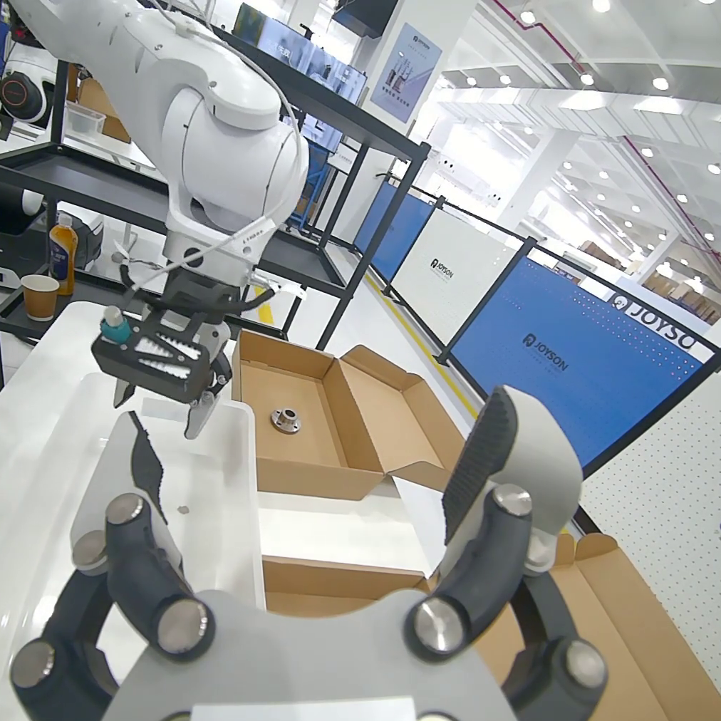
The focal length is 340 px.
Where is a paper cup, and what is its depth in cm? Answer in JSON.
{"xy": [40, 298], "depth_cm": 69.7}
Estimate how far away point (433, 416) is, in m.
0.712
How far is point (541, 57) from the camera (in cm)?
353.5
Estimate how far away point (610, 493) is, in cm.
163.8
